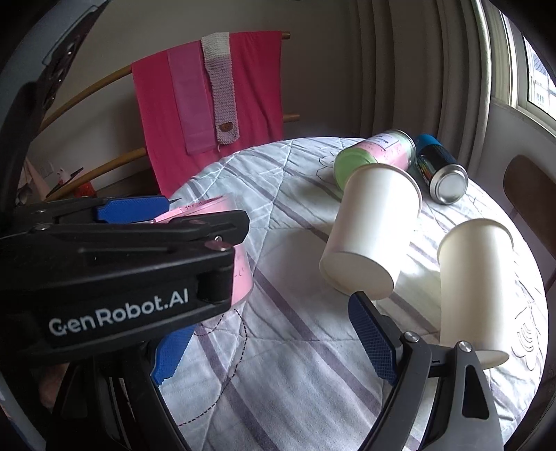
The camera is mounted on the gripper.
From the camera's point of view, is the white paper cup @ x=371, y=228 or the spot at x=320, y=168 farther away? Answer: the spot at x=320, y=168
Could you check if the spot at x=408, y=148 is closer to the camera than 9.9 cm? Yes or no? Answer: no
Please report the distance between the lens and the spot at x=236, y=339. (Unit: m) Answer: about 0.130 m
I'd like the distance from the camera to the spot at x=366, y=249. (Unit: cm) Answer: about 11.2 cm
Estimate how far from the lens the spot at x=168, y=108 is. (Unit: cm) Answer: about 76.7 cm
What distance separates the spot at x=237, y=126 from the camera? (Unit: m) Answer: about 0.886 m
